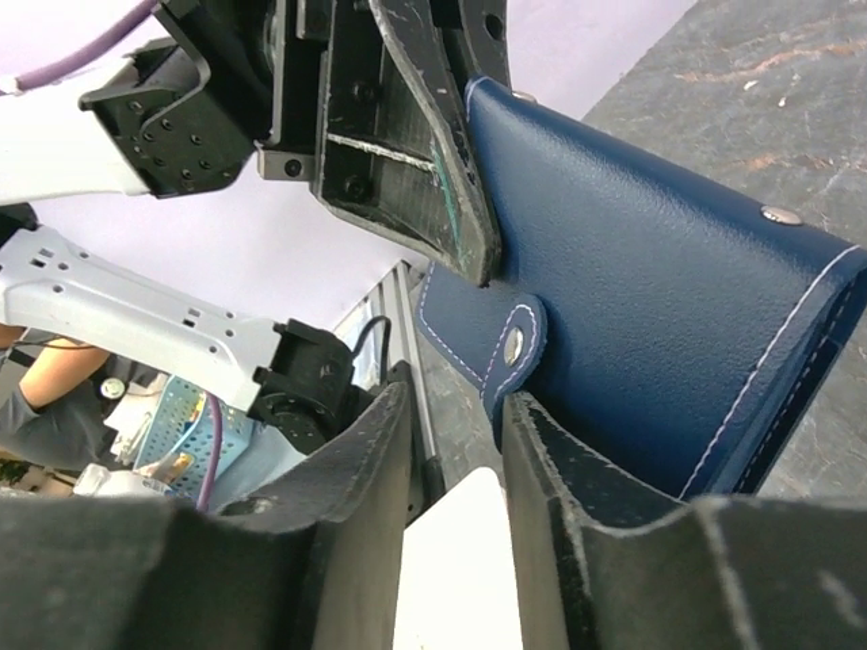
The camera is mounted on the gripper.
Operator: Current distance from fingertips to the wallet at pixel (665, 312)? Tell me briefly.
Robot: Approximately 6 cm.
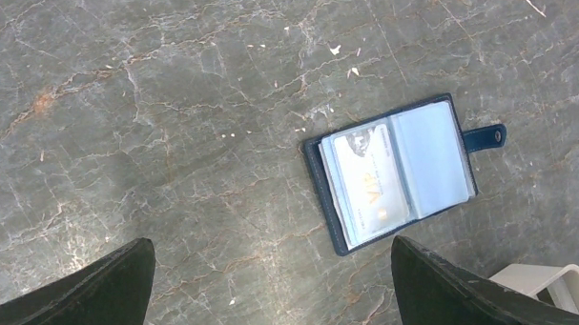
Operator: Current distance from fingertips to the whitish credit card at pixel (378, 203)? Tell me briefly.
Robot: Approximately 23 cm.
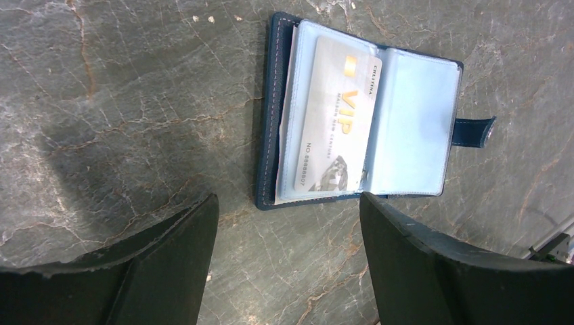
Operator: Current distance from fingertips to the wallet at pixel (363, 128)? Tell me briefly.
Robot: Approximately 7 cm.
